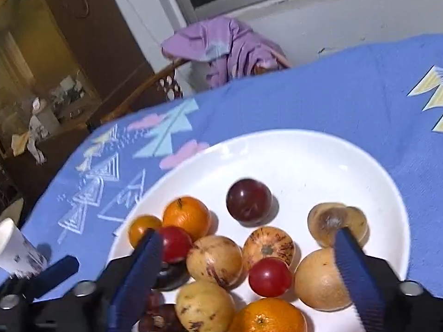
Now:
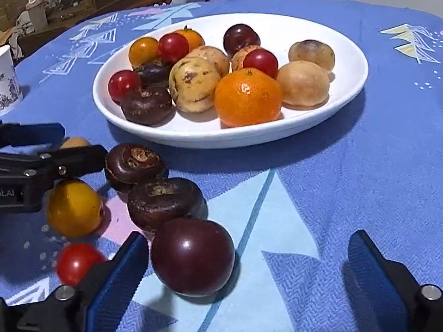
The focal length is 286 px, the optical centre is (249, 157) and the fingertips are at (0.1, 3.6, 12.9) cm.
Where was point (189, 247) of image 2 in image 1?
out of view
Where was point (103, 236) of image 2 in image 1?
out of view
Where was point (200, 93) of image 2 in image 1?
out of view
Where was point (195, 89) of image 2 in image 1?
out of view
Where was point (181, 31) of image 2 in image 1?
[179, 212]
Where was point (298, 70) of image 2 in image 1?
[321, 273]
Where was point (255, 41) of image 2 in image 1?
[264, 205]
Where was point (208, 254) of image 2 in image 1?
out of view
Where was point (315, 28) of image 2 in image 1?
[334, 150]
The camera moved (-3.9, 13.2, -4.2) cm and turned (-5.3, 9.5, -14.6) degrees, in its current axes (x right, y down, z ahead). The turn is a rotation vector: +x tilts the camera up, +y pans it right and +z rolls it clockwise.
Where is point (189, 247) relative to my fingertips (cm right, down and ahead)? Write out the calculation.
In image 1: out of view, so can't triangulate
Estimated depth ≈ 11.6 cm
Right of the camera ≈ -2.6 cm
Down from the camera ≈ 3.8 cm
Offset = (right, down, depth) − fingertips = (-2.6, 3.8, 11.6) − (0.1, 3.6, 12.9) = (-2.7, 0.2, -1.3) cm
Between the fingers? maybe
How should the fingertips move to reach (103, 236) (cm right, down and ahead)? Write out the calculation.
In image 1: out of view, so can't triangulate
Estimated depth ≈ 15.8 cm
Right of the camera ≈ -9.2 cm
Down from the camera ≈ 5.0 cm
Offset = (right, down, depth) − fingertips = (-9.2, 5.0, 15.8) − (0.1, 3.6, 12.9) = (-9.3, 1.4, 2.9) cm
Between the fingers? no
